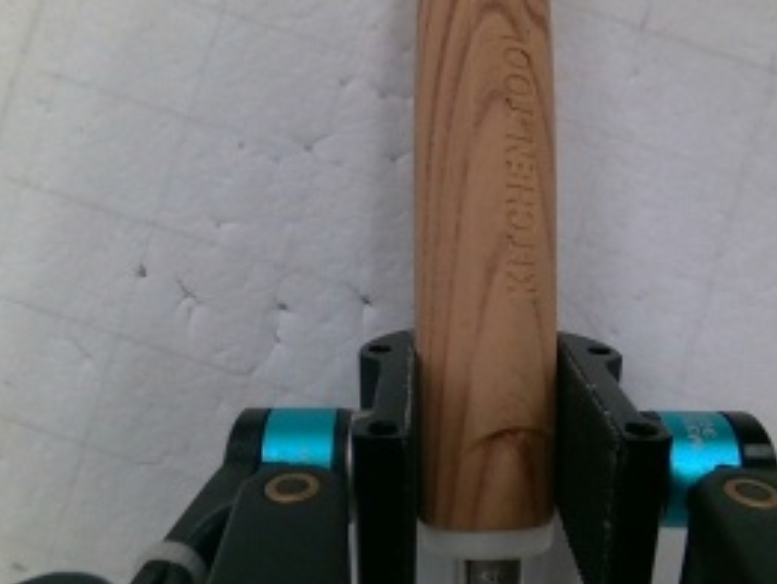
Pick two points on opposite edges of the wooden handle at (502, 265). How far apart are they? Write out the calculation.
Physical span ≈ 1.8 cm
Endpoints: (415, 265), (555, 265)
Span in the image = 555 - 415 = 140 px
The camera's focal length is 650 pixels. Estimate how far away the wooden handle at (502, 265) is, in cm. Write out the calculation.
Depth = focal length × physical span / span in the image = 650 × 1.8 / 140 = 8.4 cm
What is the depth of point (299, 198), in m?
0.11
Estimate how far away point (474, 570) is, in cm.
7.9
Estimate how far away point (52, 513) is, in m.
0.11
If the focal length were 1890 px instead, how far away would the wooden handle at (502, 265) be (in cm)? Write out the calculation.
Depth = focal length × physical span / span in the image = 1890 × 1.8 / 140 = 24.3 cm
